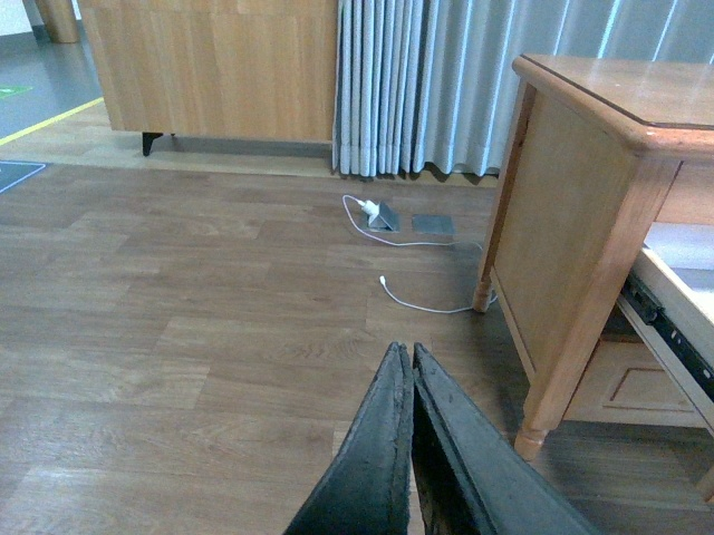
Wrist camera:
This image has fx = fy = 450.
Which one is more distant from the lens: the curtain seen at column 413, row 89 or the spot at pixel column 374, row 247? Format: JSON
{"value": "curtain seen at column 413, row 89"}
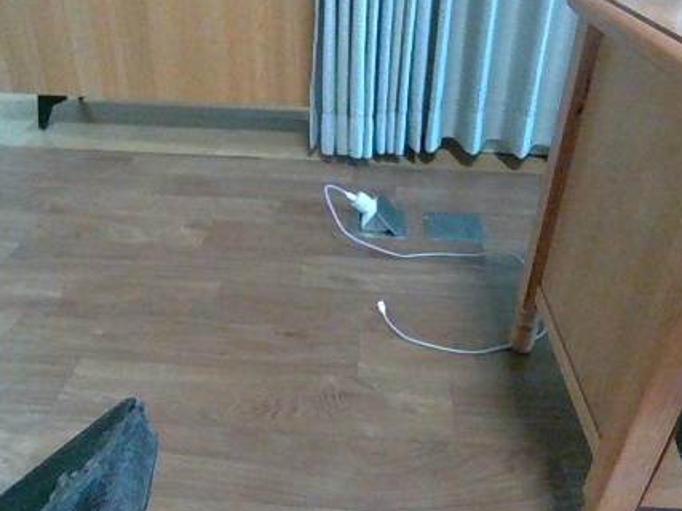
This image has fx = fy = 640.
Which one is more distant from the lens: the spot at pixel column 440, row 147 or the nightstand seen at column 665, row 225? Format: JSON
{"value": "spot at pixel column 440, row 147"}
